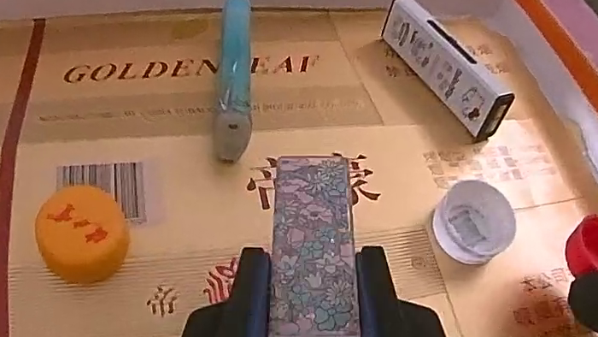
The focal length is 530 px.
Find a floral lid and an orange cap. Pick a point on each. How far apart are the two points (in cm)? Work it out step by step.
Floral lid: at (313, 238), depth ≈ 12.1 cm
Orange cap: at (82, 233), depth ≈ 14.5 cm
Difference across the image ≈ 7.0 cm
Depth difference = 14.5 - 12.1 = 2.4 cm
Distance = √(difference across the image² + depth difference²) = √(7.0² + 2.4²) = 7.4 cm
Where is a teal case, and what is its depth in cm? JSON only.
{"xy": [234, 79], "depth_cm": 18.7}
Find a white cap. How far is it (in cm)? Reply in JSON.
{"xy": [472, 222], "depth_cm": 18.4}
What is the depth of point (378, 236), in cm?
18.2
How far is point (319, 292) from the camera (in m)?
0.11
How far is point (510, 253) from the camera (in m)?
0.19
